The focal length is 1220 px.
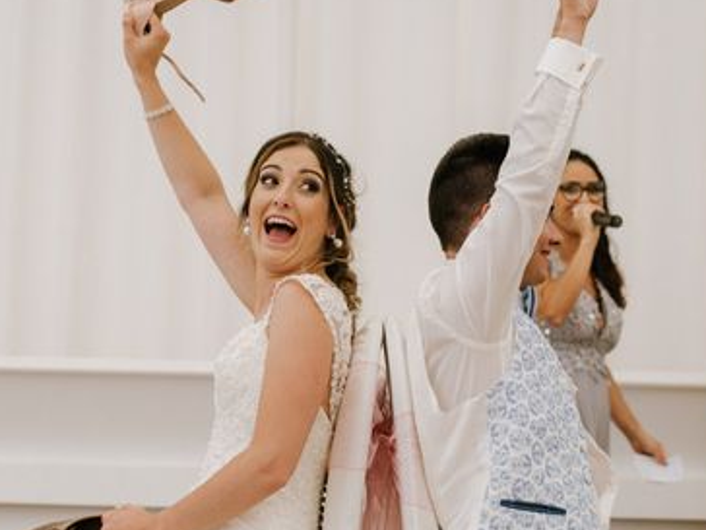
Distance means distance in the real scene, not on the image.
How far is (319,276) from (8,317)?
355 centimetres

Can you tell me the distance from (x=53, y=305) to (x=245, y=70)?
1.34 metres

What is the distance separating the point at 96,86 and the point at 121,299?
954mm

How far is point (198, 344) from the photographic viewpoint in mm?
5353

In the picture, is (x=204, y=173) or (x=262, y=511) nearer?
(x=262, y=511)

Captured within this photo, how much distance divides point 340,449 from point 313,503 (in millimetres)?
131

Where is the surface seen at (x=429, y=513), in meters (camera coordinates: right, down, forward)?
(0.13, 0.41, 2.00)

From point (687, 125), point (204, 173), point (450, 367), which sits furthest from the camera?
point (687, 125)

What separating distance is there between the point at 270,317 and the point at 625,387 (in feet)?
6.00

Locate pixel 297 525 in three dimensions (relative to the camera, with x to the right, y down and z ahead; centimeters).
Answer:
(-9, 44, 208)

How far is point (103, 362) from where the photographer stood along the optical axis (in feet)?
12.2

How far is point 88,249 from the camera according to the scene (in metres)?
5.42

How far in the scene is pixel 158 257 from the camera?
5390 mm

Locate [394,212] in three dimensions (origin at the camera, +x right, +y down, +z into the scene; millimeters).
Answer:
(178, -224, 5229)

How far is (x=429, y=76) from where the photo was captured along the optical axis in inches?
207

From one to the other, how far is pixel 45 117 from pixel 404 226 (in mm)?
1677

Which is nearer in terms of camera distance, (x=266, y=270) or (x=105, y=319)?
(x=266, y=270)

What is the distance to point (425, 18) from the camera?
5.28 metres

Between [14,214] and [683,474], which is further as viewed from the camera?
[14,214]

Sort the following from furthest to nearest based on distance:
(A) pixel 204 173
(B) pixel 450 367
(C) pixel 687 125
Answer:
(C) pixel 687 125, (A) pixel 204 173, (B) pixel 450 367

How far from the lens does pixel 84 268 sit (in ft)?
17.8

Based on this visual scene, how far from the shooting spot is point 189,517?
2.01 meters

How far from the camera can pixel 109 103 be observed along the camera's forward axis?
214 inches
